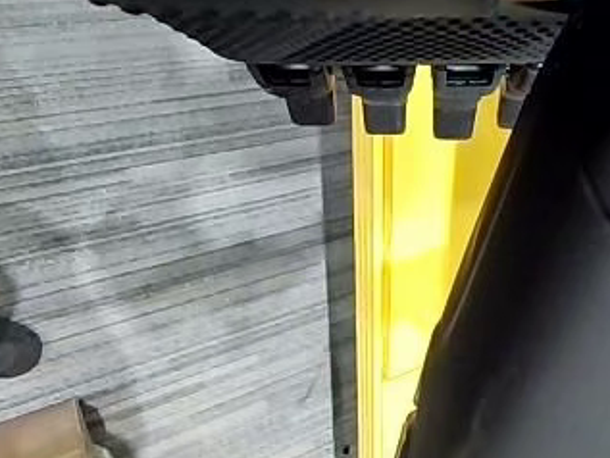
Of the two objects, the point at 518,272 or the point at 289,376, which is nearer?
the point at 518,272

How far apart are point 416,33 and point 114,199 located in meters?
0.649

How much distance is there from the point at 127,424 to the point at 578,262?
0.823m

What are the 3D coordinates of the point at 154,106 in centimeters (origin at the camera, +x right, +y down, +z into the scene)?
(-15.5, -13.2, 66.1)

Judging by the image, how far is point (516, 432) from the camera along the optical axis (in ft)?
0.248

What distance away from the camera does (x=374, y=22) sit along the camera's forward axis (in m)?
0.072

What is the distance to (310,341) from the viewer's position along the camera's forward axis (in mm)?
864

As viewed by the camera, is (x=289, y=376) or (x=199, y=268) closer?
(x=199, y=268)

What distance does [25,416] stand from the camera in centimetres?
75.3

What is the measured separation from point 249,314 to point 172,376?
0.116 metres

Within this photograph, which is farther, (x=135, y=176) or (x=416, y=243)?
(x=135, y=176)

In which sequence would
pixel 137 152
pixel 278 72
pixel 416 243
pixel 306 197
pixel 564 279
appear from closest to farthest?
pixel 564 279 → pixel 278 72 → pixel 416 243 → pixel 137 152 → pixel 306 197

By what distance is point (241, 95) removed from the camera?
0.685 metres

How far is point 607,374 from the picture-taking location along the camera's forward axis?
0.213 ft

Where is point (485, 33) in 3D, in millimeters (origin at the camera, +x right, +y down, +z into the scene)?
(25, -27, 77)

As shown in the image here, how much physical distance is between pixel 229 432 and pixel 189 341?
0.546 feet

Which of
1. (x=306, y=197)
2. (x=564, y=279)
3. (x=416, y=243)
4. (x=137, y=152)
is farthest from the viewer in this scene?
(x=306, y=197)

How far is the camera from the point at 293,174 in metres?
0.748

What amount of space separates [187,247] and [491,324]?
68.6 centimetres

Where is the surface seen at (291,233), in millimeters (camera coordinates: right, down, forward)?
(-15, 5, 781)

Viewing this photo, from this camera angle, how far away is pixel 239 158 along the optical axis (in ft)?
2.353

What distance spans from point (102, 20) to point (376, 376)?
467 millimetres

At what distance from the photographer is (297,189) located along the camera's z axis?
0.759 m
